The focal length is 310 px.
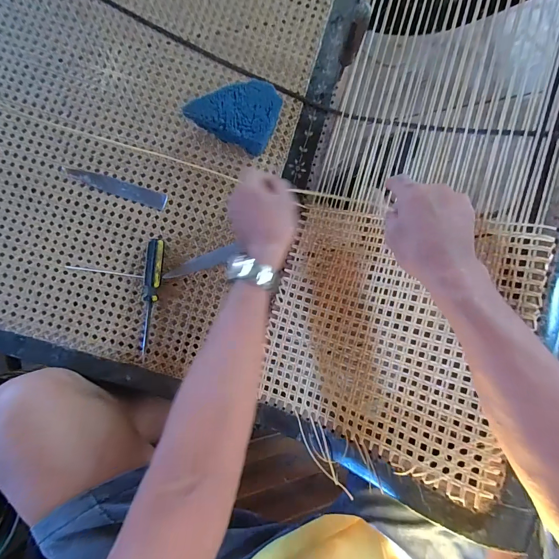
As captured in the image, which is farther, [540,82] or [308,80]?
[308,80]

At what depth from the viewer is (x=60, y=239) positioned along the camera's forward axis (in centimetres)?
43.6

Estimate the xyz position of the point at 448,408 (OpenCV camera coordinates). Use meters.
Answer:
(0.190, 0.145, 0.349)

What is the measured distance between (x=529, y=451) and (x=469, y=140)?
13.73 inches

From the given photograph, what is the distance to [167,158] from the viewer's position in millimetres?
450

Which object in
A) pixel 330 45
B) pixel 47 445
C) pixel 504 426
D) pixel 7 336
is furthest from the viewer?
pixel 330 45

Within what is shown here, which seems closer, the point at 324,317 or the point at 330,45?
the point at 324,317

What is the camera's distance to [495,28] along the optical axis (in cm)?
40.5

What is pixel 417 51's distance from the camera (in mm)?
451

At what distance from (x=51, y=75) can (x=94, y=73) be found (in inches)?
2.40

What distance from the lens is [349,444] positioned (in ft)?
1.312

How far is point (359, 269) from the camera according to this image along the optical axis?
0.421 metres

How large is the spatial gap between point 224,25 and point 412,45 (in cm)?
28.1

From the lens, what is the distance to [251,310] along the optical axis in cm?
33.3

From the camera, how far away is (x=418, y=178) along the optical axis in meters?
0.413

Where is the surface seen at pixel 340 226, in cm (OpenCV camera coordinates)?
(8.6, -7.5, 44.1)

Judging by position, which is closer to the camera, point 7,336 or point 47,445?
point 47,445

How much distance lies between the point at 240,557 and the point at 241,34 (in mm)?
700

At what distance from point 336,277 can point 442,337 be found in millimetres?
149

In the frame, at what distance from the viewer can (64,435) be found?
36.0 cm

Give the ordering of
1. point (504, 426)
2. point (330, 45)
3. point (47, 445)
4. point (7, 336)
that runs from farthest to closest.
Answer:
point (330, 45) > point (7, 336) > point (47, 445) > point (504, 426)

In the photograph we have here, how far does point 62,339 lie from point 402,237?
0.461 meters

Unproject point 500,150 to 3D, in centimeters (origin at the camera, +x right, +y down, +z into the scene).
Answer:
(26.6, -15.5, 37.3)
